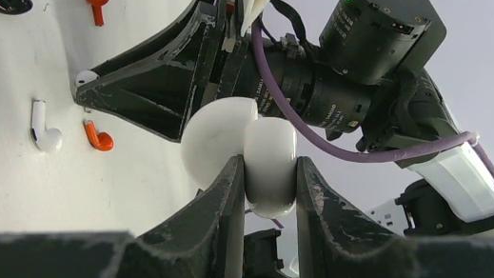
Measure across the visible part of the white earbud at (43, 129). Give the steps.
Actual size ~ 2.8 cm
Edge pixels: (32, 108), (54, 150)
Size in pixels = sqrt((54 - 32)**2 + (150 - 108)**2) = 47 px
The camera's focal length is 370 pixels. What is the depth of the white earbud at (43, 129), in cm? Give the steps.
Depth = focal length * actual size / size in pixels = 370 * 2.8 / 47 = 22.0 cm
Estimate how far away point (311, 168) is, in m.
0.125
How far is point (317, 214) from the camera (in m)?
0.089
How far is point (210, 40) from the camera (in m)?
0.226
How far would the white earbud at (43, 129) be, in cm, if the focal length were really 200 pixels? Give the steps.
Depth = focal length * actual size / size in pixels = 200 * 2.8 / 47 = 11.9 cm
